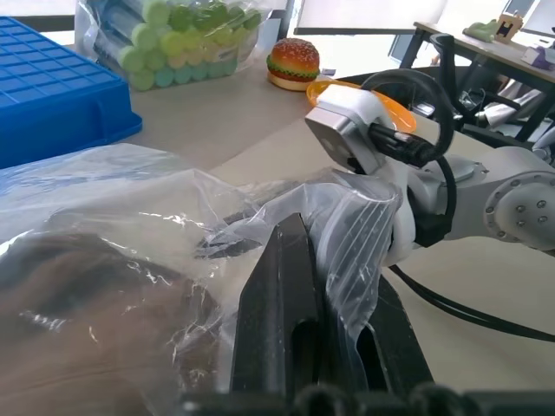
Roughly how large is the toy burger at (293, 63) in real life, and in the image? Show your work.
True span ≈ 8.9 cm
Edge pixels: (293, 38), (293, 90)
Span in pixels = 90 - 38 = 52 px
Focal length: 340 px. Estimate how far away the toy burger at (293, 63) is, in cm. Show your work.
Depth = focal length * true span / span in pixels = 340 * 8.9 / 52 = 58.2 cm
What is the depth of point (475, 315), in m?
0.267
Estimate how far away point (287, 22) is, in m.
0.936
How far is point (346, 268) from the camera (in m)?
0.068
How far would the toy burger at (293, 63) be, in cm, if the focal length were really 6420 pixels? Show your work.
Depth = focal length * true span / span in pixels = 6420 * 8.9 / 52 = 1098.8 cm
